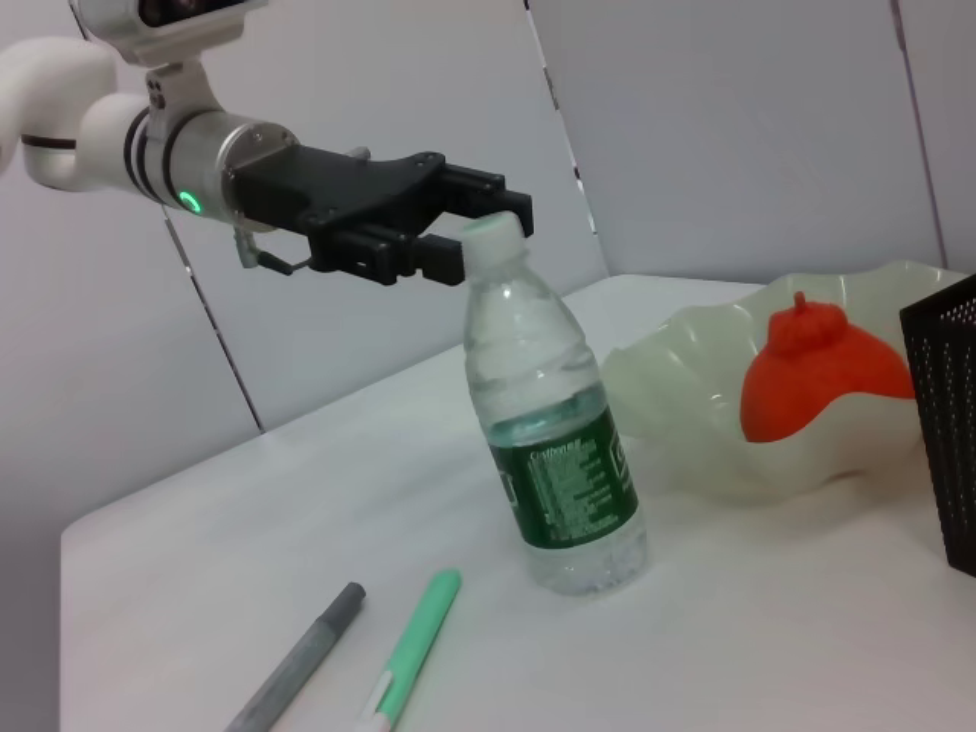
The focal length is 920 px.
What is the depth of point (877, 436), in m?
0.417
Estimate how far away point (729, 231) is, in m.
0.816
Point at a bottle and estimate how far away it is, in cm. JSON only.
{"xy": [534, 372], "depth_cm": 39.6}
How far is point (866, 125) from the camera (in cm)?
65.2
